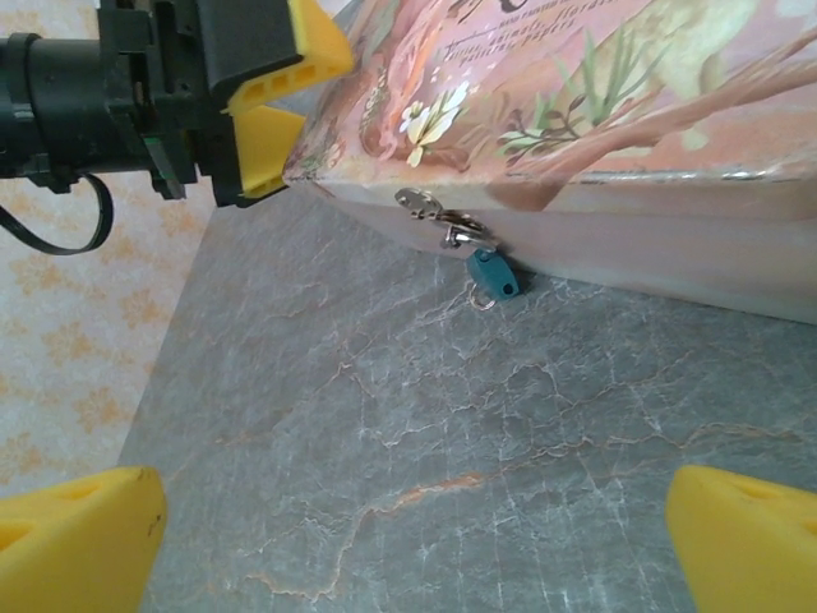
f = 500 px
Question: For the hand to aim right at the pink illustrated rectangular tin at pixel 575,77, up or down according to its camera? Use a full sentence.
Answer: To point straight at the pink illustrated rectangular tin at pixel 575,77, the robot's hand shifts in its camera picture up.

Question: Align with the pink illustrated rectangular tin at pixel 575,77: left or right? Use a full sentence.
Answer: To bring the tool in line with the pink illustrated rectangular tin at pixel 575,77, nudge it right.

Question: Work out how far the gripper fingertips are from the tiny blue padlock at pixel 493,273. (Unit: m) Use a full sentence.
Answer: Measured from the fingertips, the tiny blue padlock at pixel 493,273 is 0.130 m away.

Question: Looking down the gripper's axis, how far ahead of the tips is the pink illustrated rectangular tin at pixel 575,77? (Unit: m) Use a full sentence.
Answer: Along the gripper's pointing direction, the pink illustrated rectangular tin at pixel 575,77 lies ahead of the fingertips by 0.069 m.

